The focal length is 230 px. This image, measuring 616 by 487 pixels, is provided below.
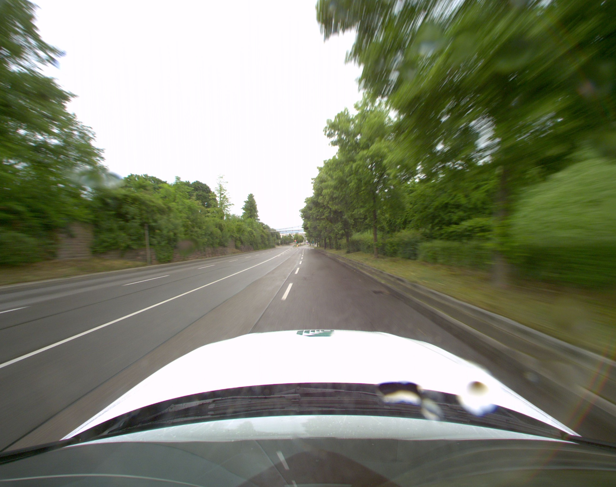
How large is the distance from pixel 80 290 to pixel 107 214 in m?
9.67

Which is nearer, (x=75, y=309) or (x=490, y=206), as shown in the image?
(x=75, y=309)

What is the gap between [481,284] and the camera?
531 cm

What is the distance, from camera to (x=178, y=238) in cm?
1981

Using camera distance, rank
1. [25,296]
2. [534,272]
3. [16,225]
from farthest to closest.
[16,225] > [25,296] > [534,272]

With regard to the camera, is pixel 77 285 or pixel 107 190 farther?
pixel 107 190

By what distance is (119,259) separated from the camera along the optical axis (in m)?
15.2

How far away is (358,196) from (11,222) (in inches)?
677

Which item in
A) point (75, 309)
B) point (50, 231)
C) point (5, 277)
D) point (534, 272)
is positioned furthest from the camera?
point (50, 231)

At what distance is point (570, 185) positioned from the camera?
1050 cm

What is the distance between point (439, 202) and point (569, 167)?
268 inches

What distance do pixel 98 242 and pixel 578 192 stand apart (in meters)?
25.3

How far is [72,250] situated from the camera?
12804mm

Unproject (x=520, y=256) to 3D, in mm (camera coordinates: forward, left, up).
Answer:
(5164, -4660, -322)

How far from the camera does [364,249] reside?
2000 centimetres

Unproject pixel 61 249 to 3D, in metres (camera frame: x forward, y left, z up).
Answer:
(12.13, 13.20, -0.40)

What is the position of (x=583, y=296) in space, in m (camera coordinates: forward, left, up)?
(3.77, -4.44, -0.88)

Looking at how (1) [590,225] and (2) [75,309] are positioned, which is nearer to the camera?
(2) [75,309]

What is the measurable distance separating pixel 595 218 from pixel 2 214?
2294cm

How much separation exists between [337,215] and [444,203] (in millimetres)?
10138

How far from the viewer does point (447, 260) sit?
26.6 feet

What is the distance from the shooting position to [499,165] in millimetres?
3985

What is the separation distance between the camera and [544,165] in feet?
17.6
